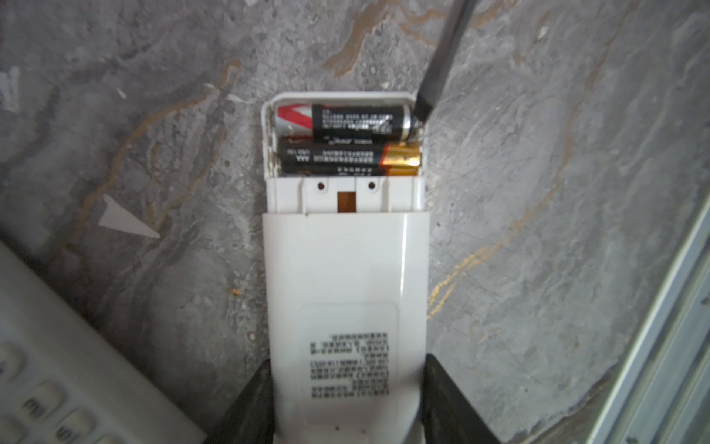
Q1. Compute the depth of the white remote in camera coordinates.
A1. 6.8 cm.

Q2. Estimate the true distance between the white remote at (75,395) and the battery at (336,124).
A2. 10.3 cm.

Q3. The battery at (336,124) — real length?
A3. 4.5 cm.

